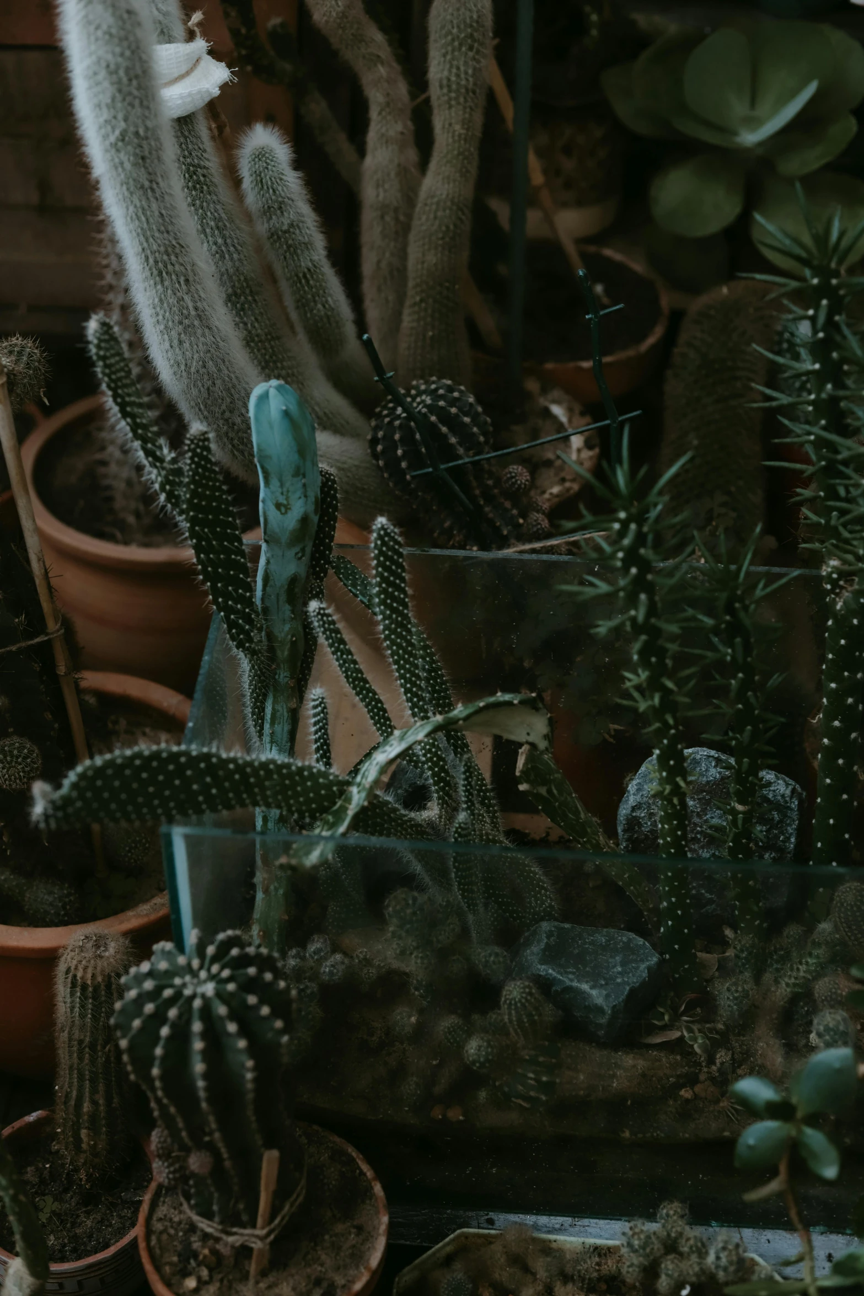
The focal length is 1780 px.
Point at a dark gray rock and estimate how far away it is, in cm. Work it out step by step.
Location: (713, 831)
Endpoints: (629, 784), (790, 875)
Size in the image = sqrt((790 - 629)^2 + (875 - 784)^2) = 185 px
True size: about 10.6 cm
Depth = focal length * true size / size in the image = 1780 * 10.6 / 185 = 102.0 cm
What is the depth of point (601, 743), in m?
1.066
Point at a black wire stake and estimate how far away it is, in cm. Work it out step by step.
Location: (599, 365)
Endpoints: (586, 269), (617, 464)
Size in the image = sqrt((617 - 586)^2 + (464 - 269)^2) = 197 px
True size: about 11.9 cm
Depth = focal length * true size / size in the image = 1780 * 11.9 / 197 = 107.5 cm
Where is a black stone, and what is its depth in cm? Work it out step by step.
Location: (591, 974)
Endpoints: (518, 943), (653, 1000)
Size in the image = sqrt((653 - 518)^2 + (1000 - 943)^2) = 147 px
True size: about 7.5 cm
Depth = focal length * true size / size in the image = 1780 * 7.5 / 147 = 90.8 cm
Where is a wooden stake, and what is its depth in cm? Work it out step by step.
Location: (534, 171)
Endpoints: (490, 57), (575, 272)
Size in the image = sqrt((575 - 490)^2 + (272 - 57)^2) = 231 px
True size: about 17.7 cm
Depth = focal length * true size / size in the image = 1780 * 17.7 / 231 = 136.4 cm
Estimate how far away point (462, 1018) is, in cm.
91.4
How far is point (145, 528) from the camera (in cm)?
131.0
